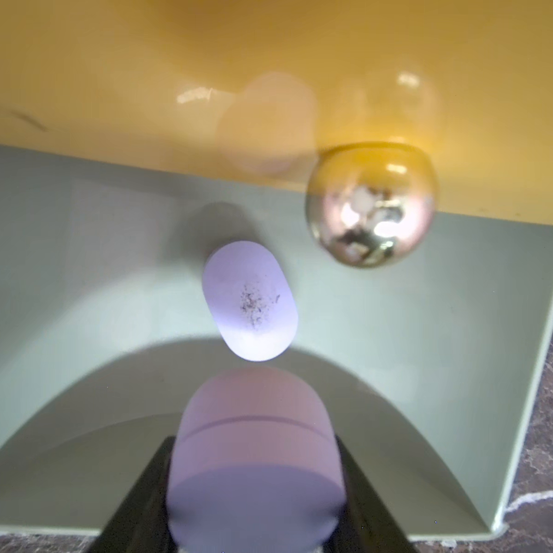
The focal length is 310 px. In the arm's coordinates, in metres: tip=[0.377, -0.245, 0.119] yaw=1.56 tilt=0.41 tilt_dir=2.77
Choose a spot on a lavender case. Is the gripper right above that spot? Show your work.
Lavender case: pixel (253, 455)
Spot straight below the gripper: (251, 451)
Gap right in the image ≈ -0.004 m
Gap up in the image ≈ 0.018 m
Image right, in the arm's axes = (cos(yaw), sin(yaw)) = (cos(1.56), sin(1.56)) = (0.011, 1.000)
Image up, in the arm's axes = (-sin(yaw), cos(yaw)) = (-1.000, 0.011)
Move = gap right * image right + gap up * image up = -0.004 * (0.011, 1.000) + 0.018 * (-1.000, 0.011) = (-0.018, -0.004) m
Goal = tip + move = (0.377, -0.245) + (-0.018, -0.004) = (0.359, -0.249) m
Distance to move = sqrt((-0.018)^2 + (-0.004)^2) = 0.018 m
Lined up (within 0.02 m)? 0.018 < 0.02, so yes
